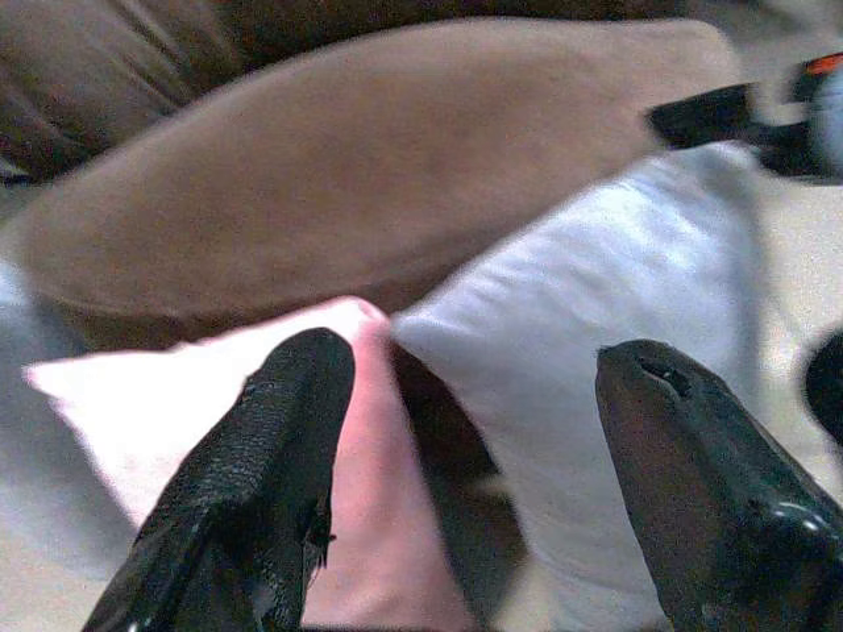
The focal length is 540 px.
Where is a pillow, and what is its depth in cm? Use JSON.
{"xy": [364, 163], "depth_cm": 41.0}
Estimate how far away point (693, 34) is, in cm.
52.4
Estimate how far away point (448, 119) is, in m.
0.426
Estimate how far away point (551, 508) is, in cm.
39.7
